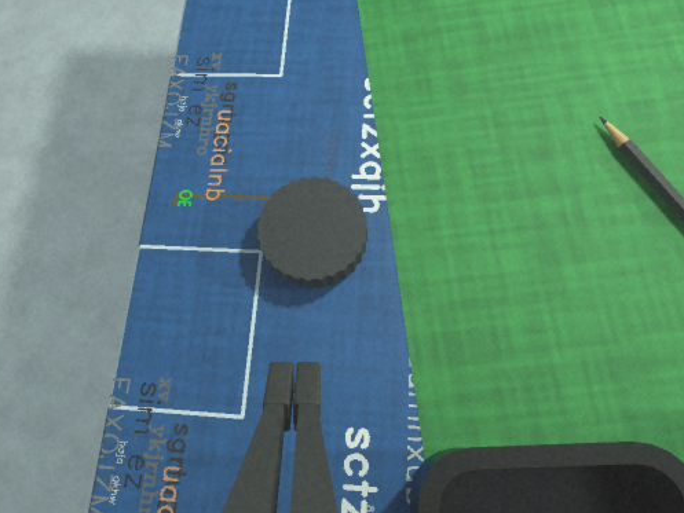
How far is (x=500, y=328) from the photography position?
0.984 feet

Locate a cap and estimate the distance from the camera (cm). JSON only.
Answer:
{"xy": [313, 233], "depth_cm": 30.2}

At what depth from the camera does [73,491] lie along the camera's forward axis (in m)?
0.869

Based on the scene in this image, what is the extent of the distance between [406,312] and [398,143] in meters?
0.097

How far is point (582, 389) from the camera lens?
289 mm

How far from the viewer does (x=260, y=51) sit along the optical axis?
1.178 feet

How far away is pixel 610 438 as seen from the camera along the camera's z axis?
0.282 meters

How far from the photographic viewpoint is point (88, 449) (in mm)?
886

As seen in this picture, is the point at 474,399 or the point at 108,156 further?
the point at 108,156

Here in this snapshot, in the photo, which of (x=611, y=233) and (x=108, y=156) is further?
(x=108, y=156)

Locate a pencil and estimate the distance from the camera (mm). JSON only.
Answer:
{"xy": [673, 198], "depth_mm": 308}

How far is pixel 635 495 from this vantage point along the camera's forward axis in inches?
10.49

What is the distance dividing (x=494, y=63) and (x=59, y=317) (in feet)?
2.778

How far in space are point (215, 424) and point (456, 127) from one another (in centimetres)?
20.6

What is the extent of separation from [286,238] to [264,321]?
45 mm

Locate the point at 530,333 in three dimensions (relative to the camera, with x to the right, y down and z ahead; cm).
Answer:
(9.3, 3.8, 29.9)

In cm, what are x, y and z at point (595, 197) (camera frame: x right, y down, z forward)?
(13.4, -3.2, 31.9)

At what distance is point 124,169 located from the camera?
102.9cm
